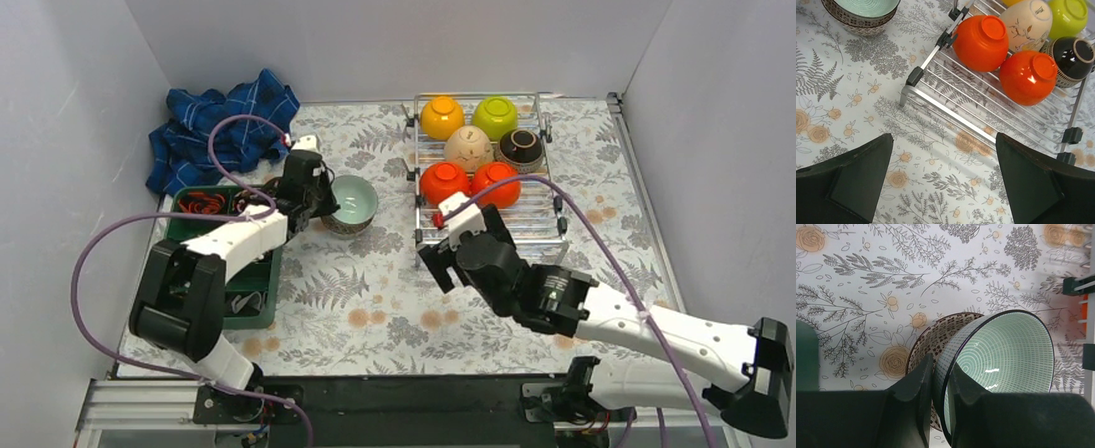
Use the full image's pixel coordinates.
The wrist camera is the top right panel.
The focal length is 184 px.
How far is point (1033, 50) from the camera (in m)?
0.373
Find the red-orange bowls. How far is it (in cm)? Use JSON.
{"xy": [983, 42], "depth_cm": 30.6}
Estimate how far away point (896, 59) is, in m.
0.355
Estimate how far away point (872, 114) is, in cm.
32.1
